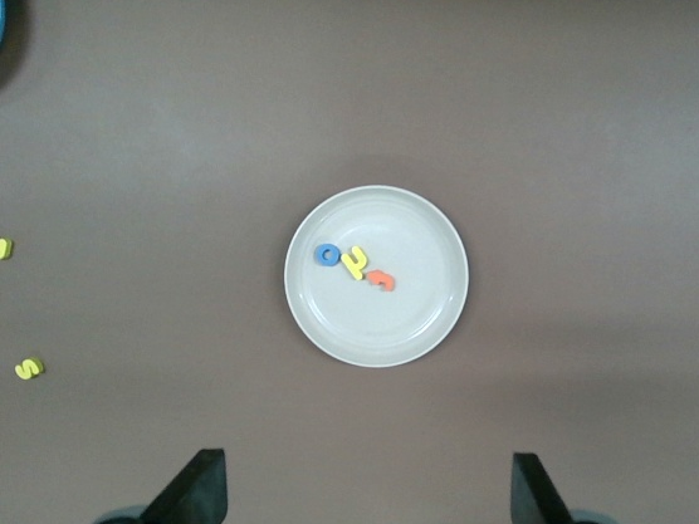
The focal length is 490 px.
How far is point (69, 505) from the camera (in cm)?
58.3
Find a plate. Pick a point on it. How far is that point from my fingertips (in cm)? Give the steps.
Where the fingertips would meet: at (373, 463), depth ≈ 16.4 cm
Plate: at (367, 324), depth ≈ 55.2 cm
Forward = object depth − fingertip depth = 55.2 − 16.4 = 38.8 cm
Right of the fingertips ≈ -3.2 cm
Down from the fingertips ≈ -1.6 cm
Total distance = √(forward² + right² + down²) = √(38.8² + (-3.2)² + (-1.6)²) = 39.0 cm
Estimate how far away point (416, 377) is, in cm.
56.9
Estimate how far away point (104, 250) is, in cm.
53.8
